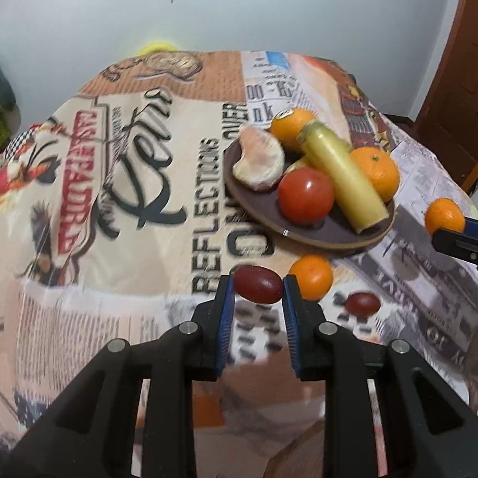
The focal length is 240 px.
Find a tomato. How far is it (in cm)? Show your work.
Location: (306, 197)
Edges: (304, 166), (307, 226)
Apparent size = √((307 − 304)² + (226 − 166)²) = 60 px
Physical size ≈ 5.0 cm
Depth = focal length × physical size / apparent size = 240 × 5.0 / 60 = 20.0 cm
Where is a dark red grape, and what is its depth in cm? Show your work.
Location: (258, 284)
Edges: (253, 302), (261, 266)
Apparent size = √((261 − 253)² + (302 − 266)²) = 37 px
Physical size ≈ 1.9 cm
Depth = focal length × physical size / apparent size = 240 × 1.9 / 37 = 12.3 cm
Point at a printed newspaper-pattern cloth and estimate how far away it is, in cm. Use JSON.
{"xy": [141, 187], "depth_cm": 22.5}
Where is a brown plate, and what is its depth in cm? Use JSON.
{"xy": [321, 235], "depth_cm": 20.3}
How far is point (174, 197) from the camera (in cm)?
22.2
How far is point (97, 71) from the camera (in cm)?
83.9
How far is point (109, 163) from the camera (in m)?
0.25
